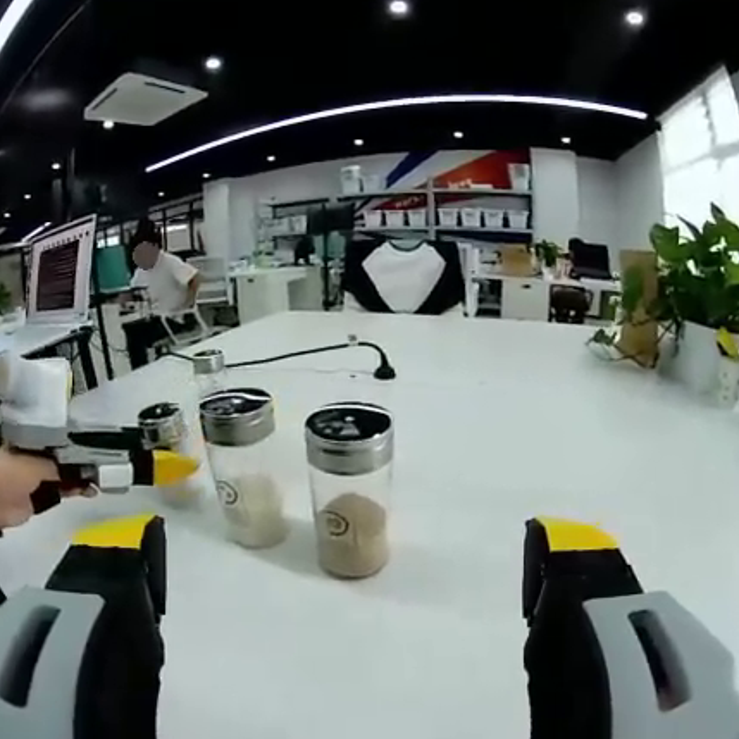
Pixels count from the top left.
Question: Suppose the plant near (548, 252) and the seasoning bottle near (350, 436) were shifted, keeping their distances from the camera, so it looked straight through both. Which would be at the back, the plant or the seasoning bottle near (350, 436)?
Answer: the plant

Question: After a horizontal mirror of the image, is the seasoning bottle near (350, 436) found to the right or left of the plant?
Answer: right

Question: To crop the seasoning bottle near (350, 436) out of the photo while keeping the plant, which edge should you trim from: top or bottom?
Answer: bottom

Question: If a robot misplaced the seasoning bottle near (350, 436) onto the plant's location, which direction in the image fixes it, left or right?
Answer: left

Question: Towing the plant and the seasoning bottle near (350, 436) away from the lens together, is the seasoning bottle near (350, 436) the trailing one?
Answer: yes

